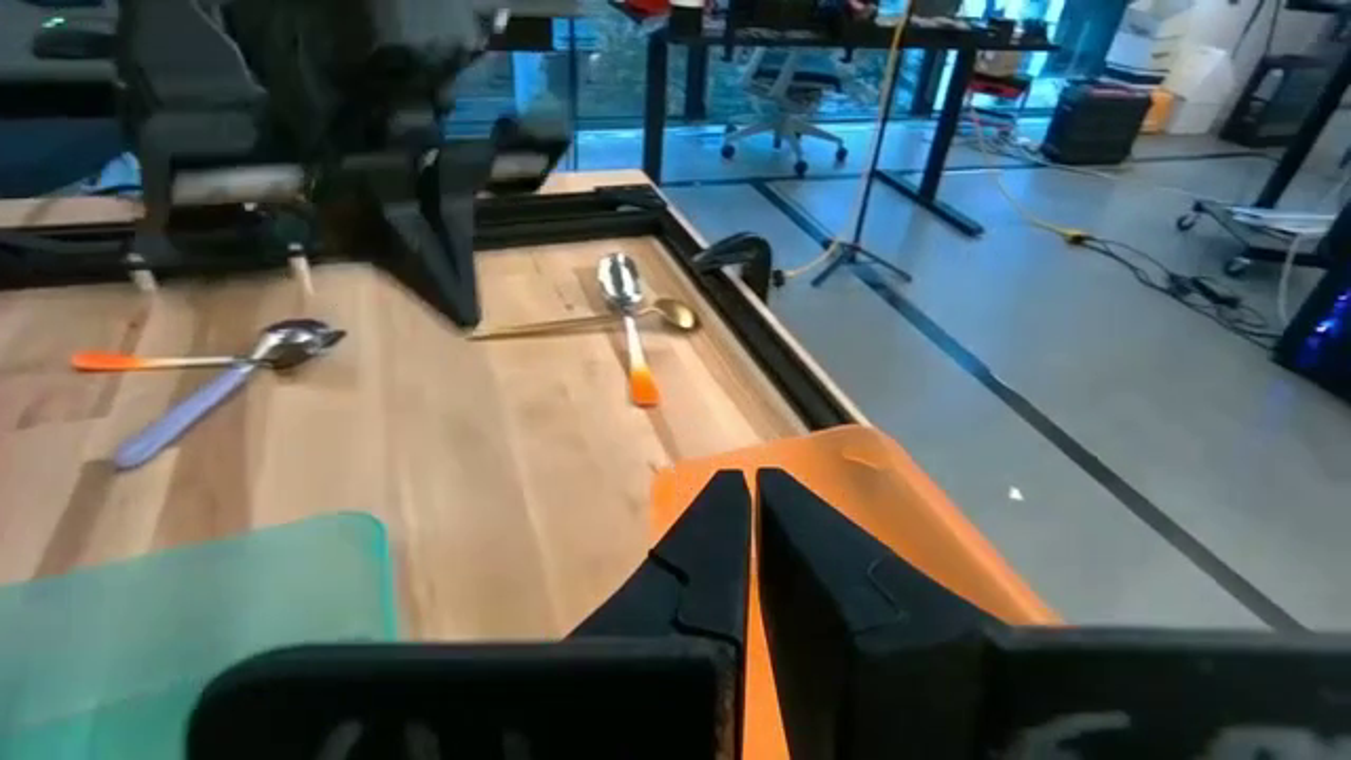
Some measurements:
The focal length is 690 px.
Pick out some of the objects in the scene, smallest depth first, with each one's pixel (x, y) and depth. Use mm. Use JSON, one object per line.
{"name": "green plastic tray", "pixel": [108, 661], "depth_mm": 264}
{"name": "orange plastic tray", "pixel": [860, 471], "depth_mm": 344}
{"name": "spoon with orange handle", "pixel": [85, 359], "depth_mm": 443}
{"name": "gold spoon", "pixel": [676, 313], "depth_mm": 544}
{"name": "spoon with orange handle", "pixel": [617, 275], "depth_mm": 562}
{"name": "metal tripod stand", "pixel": [851, 250], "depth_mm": 2700}
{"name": "office chair", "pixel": [786, 93], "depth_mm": 3364}

